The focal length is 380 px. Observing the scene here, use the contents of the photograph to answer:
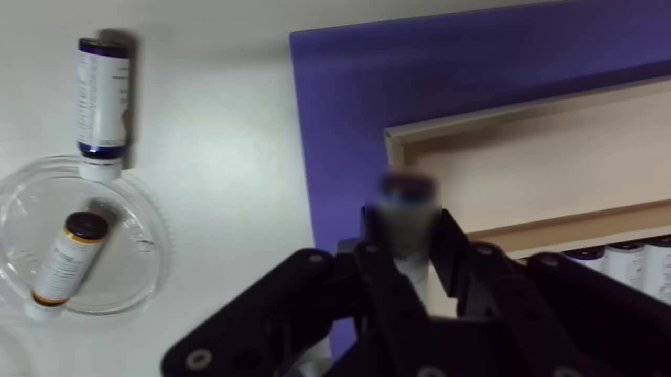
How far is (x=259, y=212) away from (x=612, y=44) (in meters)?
0.236

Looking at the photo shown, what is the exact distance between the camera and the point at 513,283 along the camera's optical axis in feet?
0.337

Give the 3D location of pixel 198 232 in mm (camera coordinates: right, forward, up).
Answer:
(-94, 262, -29)

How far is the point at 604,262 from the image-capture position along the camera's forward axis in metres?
0.247

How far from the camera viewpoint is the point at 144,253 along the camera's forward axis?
0.266 meters

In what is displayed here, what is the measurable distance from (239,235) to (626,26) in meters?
0.266

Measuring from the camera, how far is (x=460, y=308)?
0.135 m

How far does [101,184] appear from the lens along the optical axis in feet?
0.818

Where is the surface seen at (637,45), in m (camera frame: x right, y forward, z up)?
(0.173, 0.222, 0.084)

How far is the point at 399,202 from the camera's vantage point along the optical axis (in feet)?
0.510

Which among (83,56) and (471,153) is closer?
(83,56)

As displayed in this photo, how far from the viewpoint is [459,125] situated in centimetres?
22.8

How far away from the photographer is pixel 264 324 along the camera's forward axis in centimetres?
9.2

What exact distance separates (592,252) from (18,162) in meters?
0.369

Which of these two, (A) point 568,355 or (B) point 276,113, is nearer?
(A) point 568,355

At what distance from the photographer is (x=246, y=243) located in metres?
0.265

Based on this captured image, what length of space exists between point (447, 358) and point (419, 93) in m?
0.182

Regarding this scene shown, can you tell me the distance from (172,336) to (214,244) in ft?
0.286

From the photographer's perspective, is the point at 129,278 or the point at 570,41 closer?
the point at 570,41

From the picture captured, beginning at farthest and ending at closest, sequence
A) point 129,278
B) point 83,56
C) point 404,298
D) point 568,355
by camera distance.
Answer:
point 129,278, point 83,56, point 404,298, point 568,355

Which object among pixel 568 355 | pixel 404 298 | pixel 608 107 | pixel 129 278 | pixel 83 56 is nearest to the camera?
pixel 568 355

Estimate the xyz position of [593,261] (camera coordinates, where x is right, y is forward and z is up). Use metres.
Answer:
(0.162, 0.244, -0.045)

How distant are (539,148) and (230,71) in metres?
0.194
